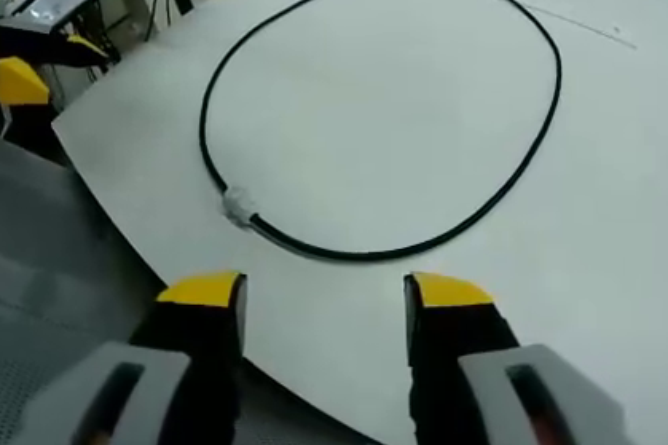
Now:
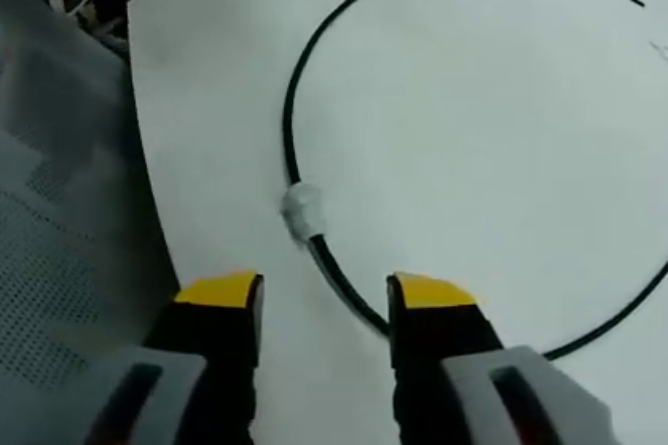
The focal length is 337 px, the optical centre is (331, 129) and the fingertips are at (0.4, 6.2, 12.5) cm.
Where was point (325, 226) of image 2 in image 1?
[256, 206]
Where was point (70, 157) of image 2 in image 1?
[57, 264]
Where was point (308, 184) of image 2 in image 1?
[235, 187]
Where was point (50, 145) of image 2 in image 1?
[37, 259]
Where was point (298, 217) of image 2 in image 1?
[237, 210]
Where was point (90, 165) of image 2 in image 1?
[75, 267]
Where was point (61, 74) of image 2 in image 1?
[23, 191]
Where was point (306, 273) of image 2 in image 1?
[261, 247]
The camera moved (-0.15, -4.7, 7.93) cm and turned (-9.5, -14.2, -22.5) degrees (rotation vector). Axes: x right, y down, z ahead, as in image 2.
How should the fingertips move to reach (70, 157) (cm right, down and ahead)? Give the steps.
In image 1: (57, 264)
Lens distortion: too large to triangulate
Depth ≈ 18.9 cm
Right of the camera ≈ -18.8 cm
Down from the camera ≈ 2.0 cm
Offset = (right, down, depth) - fingertips = (-18.8, 2.0, 18.9) - (0.4, 6.2, 12.5) = (-19.2, -4.2, 6.4) cm
Between the fingers? no
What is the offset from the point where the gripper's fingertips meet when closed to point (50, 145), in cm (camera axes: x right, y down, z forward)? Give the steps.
In image 1: (37, 259)
Lens distortion: too large to triangulate
Depth ≈ 17.5 cm
Right of the camera ≈ -19.7 cm
Down from the camera ≈ 1.2 cm
Offset = (right, down, depth) - fingertips = (-19.7, 1.2, 17.5) - (0.4, 6.2, 12.5) = (-20.1, -5.0, 5.0) cm
Between the fingers? no
